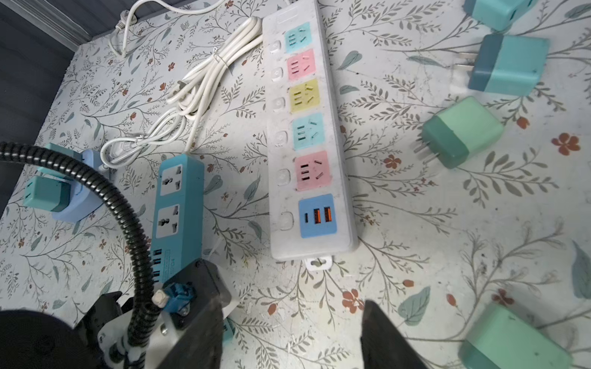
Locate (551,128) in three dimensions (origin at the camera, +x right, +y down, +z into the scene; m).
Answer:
(0.209, -0.043, 0.206)

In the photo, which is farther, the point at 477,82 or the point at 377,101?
the point at 377,101

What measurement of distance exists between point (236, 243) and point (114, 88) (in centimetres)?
44.1

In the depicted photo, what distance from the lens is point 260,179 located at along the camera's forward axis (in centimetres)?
30.2

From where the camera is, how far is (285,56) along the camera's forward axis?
0.301 metres

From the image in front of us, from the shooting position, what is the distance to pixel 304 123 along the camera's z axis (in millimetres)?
263

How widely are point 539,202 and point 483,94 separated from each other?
9.9 centimetres

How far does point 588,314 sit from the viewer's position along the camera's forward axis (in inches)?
6.81

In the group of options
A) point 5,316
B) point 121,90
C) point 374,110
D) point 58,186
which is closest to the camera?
point 5,316

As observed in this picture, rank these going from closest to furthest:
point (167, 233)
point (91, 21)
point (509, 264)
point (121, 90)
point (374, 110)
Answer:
point (509, 264) < point (374, 110) < point (167, 233) < point (121, 90) < point (91, 21)

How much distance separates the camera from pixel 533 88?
8.56 inches

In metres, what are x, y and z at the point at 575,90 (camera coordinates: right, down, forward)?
(0.230, -0.073, 0.206)

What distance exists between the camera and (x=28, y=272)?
432 millimetres

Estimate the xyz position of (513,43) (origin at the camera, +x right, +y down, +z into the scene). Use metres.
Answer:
(0.183, -0.112, 0.208)

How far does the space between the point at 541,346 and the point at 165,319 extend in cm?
23.9

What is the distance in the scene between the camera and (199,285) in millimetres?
174

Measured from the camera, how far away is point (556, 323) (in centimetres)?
17.7

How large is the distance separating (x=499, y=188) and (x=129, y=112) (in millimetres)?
547

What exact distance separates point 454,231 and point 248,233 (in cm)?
20.0

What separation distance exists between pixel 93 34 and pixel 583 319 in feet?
3.305

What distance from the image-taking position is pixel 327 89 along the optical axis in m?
0.264

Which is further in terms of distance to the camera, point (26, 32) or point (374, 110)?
point (26, 32)
